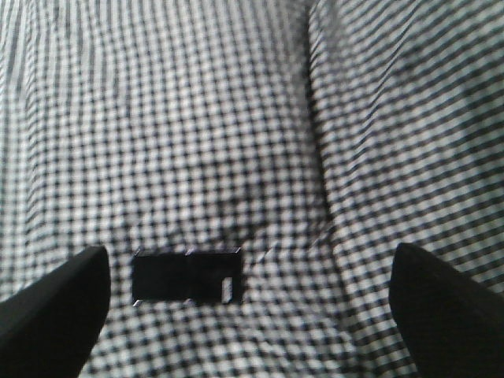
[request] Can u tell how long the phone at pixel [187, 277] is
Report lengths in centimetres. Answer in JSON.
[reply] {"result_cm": 16.4}
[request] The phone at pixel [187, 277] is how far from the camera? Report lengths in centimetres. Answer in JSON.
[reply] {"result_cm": 56.5}
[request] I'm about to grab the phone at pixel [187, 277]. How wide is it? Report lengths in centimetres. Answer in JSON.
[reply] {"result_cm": 6.5}
